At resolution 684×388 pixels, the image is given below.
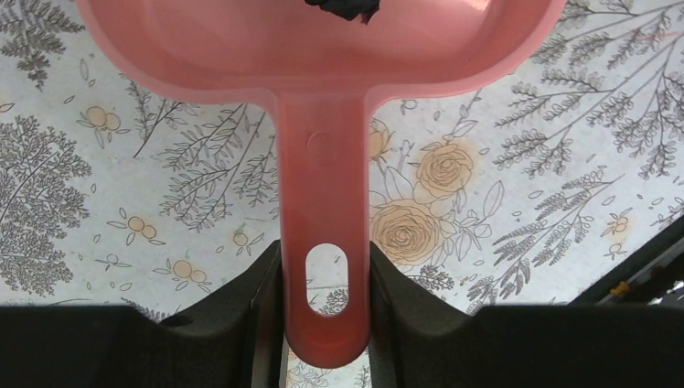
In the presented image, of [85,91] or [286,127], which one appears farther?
[85,91]

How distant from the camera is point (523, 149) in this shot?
188 mm

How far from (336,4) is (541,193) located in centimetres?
13.8

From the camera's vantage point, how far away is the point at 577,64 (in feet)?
0.56

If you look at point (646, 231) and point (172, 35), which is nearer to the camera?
point (172, 35)

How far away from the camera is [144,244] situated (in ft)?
0.72

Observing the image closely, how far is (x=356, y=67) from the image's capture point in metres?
0.14

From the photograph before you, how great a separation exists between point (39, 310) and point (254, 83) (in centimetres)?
9.2

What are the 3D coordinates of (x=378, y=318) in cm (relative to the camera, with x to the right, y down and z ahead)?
(0.9, 3.1, 9.8)

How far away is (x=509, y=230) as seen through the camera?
0.684 feet

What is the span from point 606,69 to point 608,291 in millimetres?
129

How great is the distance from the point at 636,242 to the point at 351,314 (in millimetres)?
179

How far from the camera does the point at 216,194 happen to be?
0.669ft

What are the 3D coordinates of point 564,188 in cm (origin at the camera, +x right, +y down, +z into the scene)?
(11.0, -0.2, 19.7)

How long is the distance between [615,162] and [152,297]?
0.26 meters

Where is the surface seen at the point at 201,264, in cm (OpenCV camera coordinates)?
(-8.2, 4.1, 22.5)

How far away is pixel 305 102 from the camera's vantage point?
0.11 m

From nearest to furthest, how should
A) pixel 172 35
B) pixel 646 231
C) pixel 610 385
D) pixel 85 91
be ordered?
pixel 610 385 < pixel 172 35 < pixel 85 91 < pixel 646 231

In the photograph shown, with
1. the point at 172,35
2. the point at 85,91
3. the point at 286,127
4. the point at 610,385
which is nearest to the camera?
the point at 610,385

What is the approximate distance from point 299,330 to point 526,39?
0.10 meters

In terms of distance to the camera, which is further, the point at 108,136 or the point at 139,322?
the point at 108,136

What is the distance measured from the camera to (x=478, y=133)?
0.608 ft

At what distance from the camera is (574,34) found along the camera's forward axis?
165 millimetres
